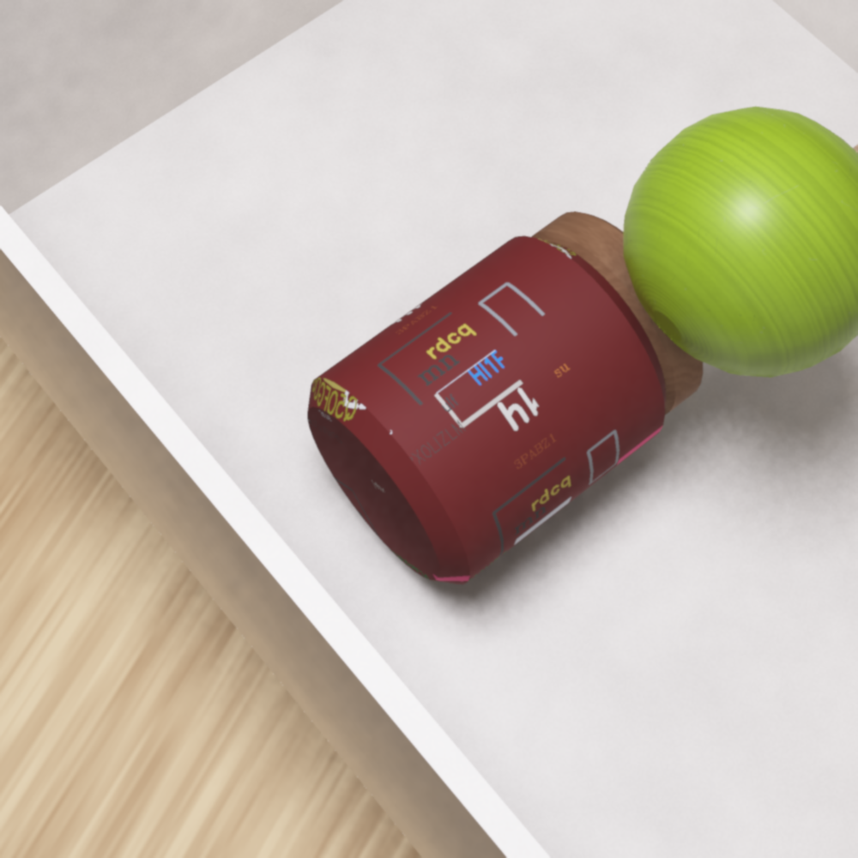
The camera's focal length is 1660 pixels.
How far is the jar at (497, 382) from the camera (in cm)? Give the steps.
Actual size: about 7.1 cm
Endpoints: (434, 294), (577, 494)
Size in pixels = sqrt((577 - 434)^2 + (494 - 294)^2) = 246 px
Distance = focal length * actual size / size in pixels = 1660 * 7.1 / 246 = 47.9 cm
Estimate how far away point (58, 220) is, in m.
0.565
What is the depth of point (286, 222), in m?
0.564
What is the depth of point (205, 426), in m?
0.530
